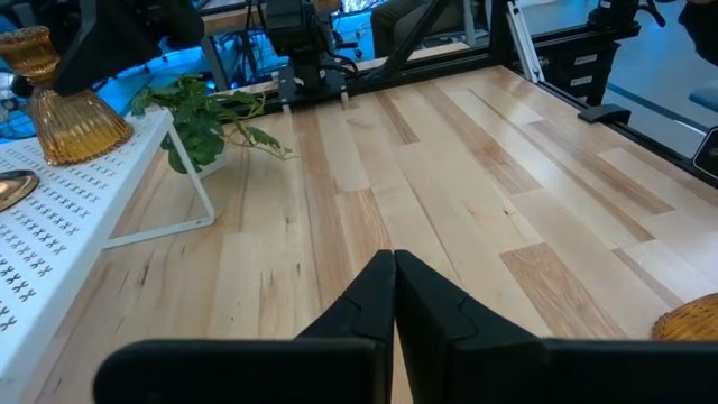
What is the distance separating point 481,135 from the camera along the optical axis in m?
0.512

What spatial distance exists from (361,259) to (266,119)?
41.7 centimetres

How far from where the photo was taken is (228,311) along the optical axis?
33.3cm

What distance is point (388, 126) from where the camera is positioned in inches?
22.76

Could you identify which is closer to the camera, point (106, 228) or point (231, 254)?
point (106, 228)

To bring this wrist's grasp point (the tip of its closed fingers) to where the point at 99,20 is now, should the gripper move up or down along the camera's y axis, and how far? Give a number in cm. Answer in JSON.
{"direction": "up", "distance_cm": 15.5}

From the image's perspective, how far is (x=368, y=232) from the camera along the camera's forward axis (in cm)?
38.8

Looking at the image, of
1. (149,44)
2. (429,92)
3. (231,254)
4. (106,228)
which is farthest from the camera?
(429,92)

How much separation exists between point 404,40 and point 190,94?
1.274 ft

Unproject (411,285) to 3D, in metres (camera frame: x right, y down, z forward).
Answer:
(0.011, 0.018, 0.082)

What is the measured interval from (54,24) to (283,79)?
45.4 centimetres

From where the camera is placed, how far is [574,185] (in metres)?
0.397

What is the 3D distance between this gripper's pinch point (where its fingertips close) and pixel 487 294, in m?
0.226

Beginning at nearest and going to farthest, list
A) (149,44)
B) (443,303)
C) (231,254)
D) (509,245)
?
1. (443,303)
2. (149,44)
3. (509,245)
4. (231,254)

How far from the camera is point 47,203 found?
251mm

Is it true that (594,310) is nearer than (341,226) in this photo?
Yes

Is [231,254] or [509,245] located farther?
[231,254]

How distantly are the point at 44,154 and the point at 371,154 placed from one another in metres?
0.355

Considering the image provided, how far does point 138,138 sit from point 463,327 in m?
0.345

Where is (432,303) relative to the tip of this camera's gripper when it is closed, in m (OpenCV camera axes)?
(0.004, 0.000, -0.038)

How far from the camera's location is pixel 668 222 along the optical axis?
1.107ft

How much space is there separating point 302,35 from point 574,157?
454 mm

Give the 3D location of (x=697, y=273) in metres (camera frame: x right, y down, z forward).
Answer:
(0.273, 0.054, 0.292)

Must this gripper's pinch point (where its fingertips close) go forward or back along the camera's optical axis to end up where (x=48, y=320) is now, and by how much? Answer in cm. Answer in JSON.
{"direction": "forward", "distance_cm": 6.8}

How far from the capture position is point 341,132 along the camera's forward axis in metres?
0.585

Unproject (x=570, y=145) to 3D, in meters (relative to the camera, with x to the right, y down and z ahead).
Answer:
(0.267, -0.078, 0.461)

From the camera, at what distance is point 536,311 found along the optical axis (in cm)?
28.7
